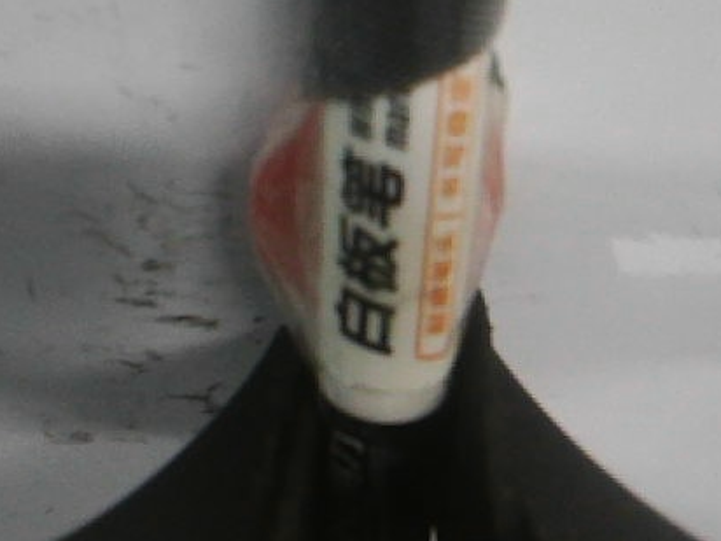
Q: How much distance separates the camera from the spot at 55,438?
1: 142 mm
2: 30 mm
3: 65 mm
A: 1
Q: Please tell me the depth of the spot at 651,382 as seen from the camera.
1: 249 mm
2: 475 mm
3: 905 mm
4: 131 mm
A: 4
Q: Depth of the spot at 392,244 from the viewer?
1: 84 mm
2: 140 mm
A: 1
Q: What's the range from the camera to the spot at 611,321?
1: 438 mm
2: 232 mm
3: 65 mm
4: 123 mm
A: 4
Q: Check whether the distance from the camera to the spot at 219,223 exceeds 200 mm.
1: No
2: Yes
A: 1
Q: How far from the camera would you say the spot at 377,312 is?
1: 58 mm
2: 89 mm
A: 2
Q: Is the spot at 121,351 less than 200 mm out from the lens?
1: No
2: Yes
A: 2
